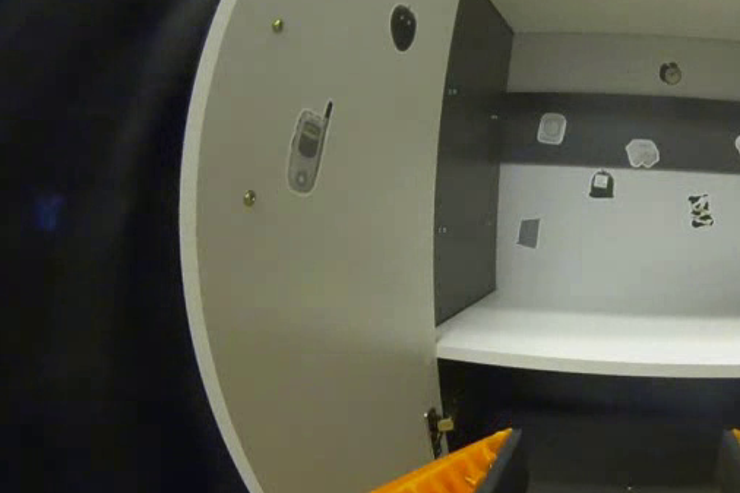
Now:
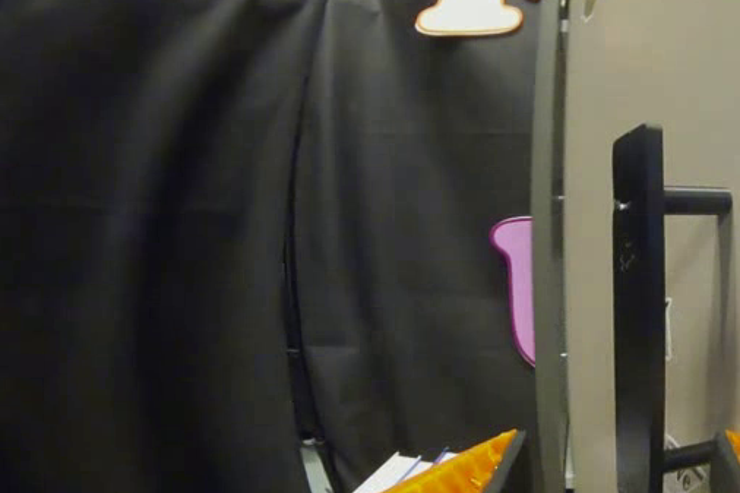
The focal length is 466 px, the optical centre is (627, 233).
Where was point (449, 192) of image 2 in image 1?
hidden
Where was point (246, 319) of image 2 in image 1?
hidden
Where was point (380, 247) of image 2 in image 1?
hidden
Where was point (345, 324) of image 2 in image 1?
hidden
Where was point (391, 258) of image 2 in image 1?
hidden
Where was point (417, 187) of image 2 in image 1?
hidden
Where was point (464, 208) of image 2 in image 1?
hidden
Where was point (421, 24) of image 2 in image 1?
out of view
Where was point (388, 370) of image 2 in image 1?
hidden
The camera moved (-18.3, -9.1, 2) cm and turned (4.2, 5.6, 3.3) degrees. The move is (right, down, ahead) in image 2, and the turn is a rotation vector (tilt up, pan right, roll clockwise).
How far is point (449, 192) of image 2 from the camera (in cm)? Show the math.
Same point in image 1: hidden, so can't triangulate
Depth ≈ 69.0 cm
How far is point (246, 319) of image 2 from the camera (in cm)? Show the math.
Same point in image 1: hidden, so can't triangulate
Depth ≈ 48.9 cm
